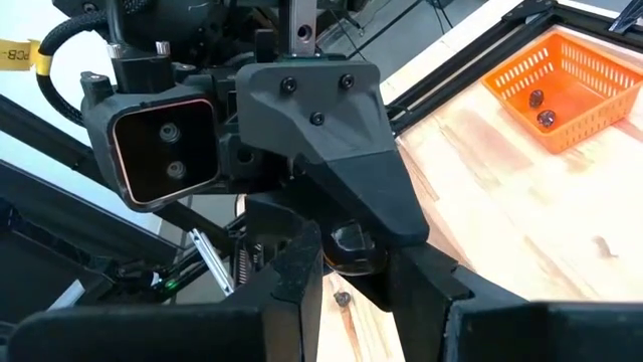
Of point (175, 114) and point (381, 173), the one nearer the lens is point (381, 173).
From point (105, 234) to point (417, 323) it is 269.2 cm.
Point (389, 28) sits 265.7 cm from the camera.
